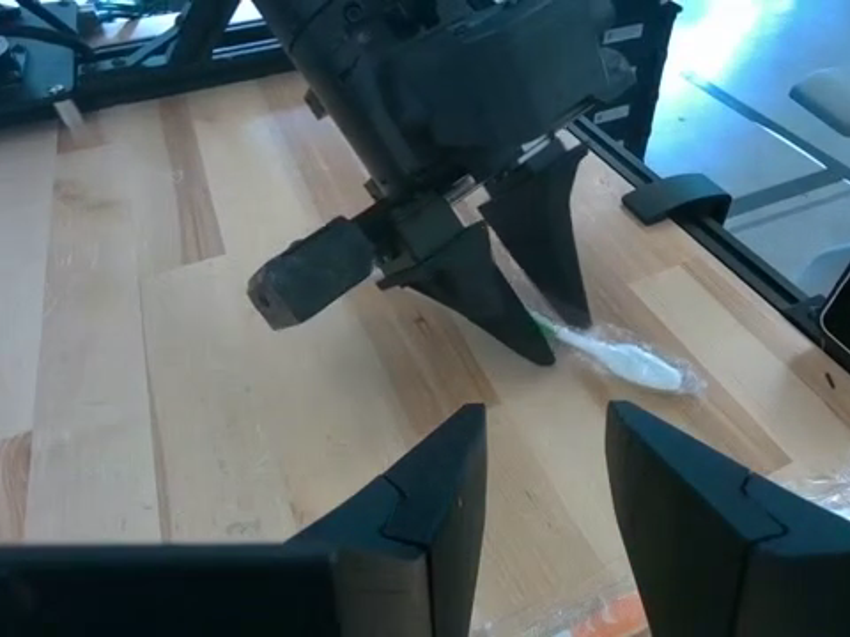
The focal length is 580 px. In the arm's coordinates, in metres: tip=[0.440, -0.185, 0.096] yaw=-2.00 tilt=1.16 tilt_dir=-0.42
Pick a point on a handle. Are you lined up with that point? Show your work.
Handle: pixel (579, 340)
Spot straight below the gripper: (540, 619)
Gap right in the image ≈ 0.023 m
Gap up in the image ≈ 0.117 m
Image right, in the arm's axes = (cos(yaw), sin(yaw)) = (cos(-2.00), sin(-2.00)) = (-0.416, -0.909)
Image up, in the arm's axes = (-sin(yaw), cos(yaw)) = (0.909, -0.416)
Move = gap right × image right + gap up × image up = 0.023 × (-0.416, -0.909) + 0.117 × (0.909, -0.416) = (0.097, -0.070) m
Goal = tip + move = (0.440, -0.185) + (0.097, -0.070) = (0.537, -0.255) m
Distance to move = √(0.097² + (-0.070)²) = 0.120 m
Lined up (within 0.02 m)? 0.120 ≥ 0.02, so no
